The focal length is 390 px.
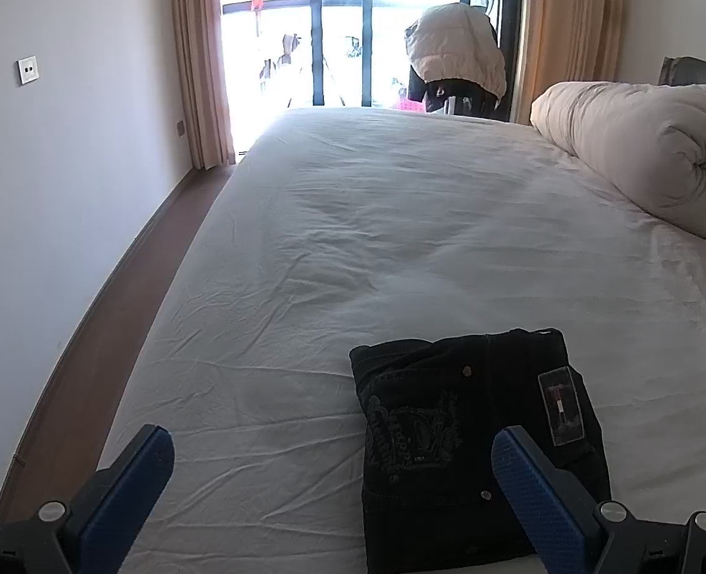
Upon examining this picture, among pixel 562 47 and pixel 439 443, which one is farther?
pixel 562 47

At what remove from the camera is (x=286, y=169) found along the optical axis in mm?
888

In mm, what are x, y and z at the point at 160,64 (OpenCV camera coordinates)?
(-1191, -1450, 1941)

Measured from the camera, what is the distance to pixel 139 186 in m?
2.000

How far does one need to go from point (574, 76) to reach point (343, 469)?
3.081 meters

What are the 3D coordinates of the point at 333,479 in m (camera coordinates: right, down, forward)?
(-0.016, 0.170, 0.314)

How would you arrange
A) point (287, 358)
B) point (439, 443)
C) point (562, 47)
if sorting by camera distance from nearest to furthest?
point (439, 443)
point (287, 358)
point (562, 47)

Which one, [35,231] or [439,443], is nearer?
[439,443]

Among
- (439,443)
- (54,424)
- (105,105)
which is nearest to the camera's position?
(439,443)

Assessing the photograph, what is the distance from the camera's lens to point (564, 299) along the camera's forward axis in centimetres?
54.7

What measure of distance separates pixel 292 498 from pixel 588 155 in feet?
4.470

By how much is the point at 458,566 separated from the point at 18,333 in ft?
5.435

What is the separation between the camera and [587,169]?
1.139m

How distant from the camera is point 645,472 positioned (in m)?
0.307

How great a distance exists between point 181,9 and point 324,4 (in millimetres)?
1018

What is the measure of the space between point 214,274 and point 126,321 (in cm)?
138.2

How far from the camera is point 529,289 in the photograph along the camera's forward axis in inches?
22.02

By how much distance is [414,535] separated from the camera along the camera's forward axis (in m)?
0.238

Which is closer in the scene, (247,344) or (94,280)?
(247,344)

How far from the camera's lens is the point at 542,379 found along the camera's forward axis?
0.336 metres

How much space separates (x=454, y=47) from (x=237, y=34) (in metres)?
1.627

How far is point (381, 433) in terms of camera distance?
0.302 meters

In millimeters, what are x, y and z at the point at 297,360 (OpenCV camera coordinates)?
(-61, 82, 424)
